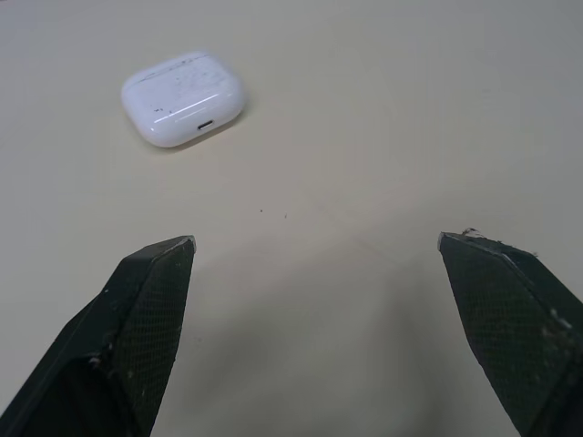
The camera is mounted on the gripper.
Need depth of the point at (146, 89) from the camera. Measure in centimetres. A rough figure will do. Write numbers in words.
Answer: Fifteen centimetres.
Need depth of the point at (159, 294) from the camera. Measure in centimetres. A rough figure will do. Write numbers in words.
Answer: Seven centimetres.
Need depth of the point at (170, 285) from the camera. Measure in centimetres. A rough figure will do. Write numbers in words.
Answer: Eight centimetres.
Need depth of the point at (383, 350) from the camera. Measure in centimetres. A rough figure will do. Write numbers in words.
Answer: Ten centimetres.
Need depth of the point at (482, 275) from the camera. Measure in centimetres. A rough figure will do. Write numbers in words.
Answer: Eight centimetres.
